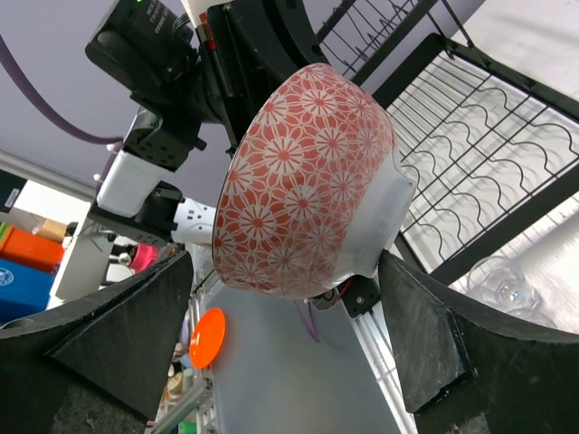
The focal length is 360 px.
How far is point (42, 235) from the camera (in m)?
2.820
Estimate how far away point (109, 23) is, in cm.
24.0
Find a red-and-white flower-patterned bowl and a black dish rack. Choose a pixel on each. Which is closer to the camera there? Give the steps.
Red-and-white flower-patterned bowl: at (317, 194), depth ≈ 12.4 cm
Black dish rack: at (489, 136), depth ≈ 54.8 cm
Compare the depths: 12.4 < 54.8
Closer to the camera: red-and-white flower-patterned bowl
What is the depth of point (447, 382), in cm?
7.8
